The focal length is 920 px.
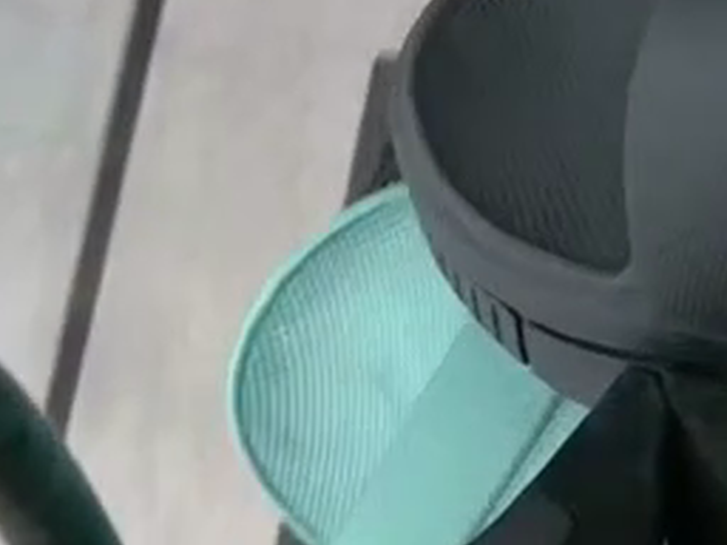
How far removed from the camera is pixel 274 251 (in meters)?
1.581

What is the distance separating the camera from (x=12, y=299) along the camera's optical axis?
6.549ft

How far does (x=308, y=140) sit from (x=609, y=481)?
1.493 meters

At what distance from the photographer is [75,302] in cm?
188.4

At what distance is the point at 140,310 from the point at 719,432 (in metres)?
1.745

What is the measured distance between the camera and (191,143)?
67.34 inches

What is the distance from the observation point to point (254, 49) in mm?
1628

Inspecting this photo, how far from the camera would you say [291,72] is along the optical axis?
157.5 centimetres

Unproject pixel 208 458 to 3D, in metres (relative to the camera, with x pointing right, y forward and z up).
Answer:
(-0.248, 1.656, -0.312)

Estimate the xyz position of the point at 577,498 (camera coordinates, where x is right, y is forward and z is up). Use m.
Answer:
(0.016, 0.070, -0.017)

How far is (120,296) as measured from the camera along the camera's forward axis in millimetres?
1808

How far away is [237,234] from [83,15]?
1.944ft

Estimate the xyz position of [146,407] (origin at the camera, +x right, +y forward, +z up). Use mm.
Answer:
(-366, 1754, -236)

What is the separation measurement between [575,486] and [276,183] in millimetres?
1527

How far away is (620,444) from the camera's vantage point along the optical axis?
80 millimetres

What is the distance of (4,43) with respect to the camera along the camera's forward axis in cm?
204.9
